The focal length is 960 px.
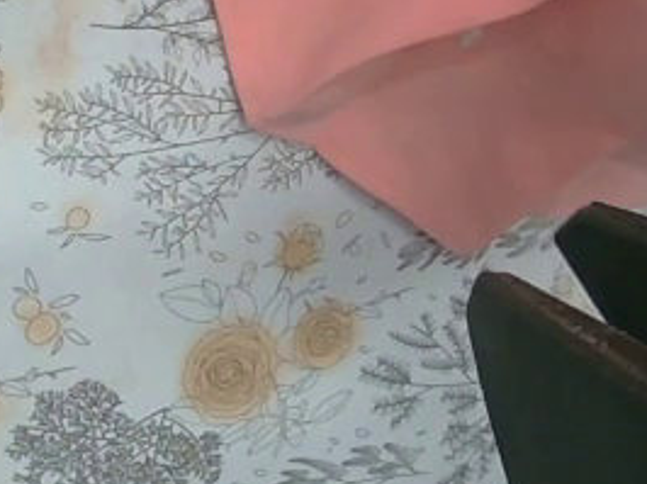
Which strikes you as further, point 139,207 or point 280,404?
point 280,404

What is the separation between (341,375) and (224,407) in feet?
0.17

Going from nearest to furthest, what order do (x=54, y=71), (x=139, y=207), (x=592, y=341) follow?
(x=592, y=341)
(x=54, y=71)
(x=139, y=207)

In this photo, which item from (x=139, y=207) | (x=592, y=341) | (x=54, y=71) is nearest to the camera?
(x=592, y=341)

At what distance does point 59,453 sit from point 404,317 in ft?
0.50

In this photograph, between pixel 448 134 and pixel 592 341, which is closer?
pixel 592 341

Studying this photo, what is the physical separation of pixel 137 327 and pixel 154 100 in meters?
0.09

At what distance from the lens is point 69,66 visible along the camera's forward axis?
324 mm

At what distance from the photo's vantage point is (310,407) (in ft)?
1.31

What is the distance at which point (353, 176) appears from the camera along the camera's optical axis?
0.38m

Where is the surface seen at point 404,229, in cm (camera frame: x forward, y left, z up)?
(40.2, -3.3, 0.5)

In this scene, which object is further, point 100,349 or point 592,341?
point 100,349

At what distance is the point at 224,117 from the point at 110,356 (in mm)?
99

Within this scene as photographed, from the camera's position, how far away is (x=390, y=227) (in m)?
0.40

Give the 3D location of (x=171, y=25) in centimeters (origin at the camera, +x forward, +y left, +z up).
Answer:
(33.8, 5.5, 7.8)

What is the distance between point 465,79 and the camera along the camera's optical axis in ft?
1.16

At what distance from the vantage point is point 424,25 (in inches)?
12.63

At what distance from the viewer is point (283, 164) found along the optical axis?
37.0cm

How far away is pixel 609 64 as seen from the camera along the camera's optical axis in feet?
1.06

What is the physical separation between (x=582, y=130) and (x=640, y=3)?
61mm

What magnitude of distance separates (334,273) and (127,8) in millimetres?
135

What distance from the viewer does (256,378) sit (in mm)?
384

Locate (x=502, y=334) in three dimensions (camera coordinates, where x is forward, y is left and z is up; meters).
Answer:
(0.141, -0.025, -0.013)
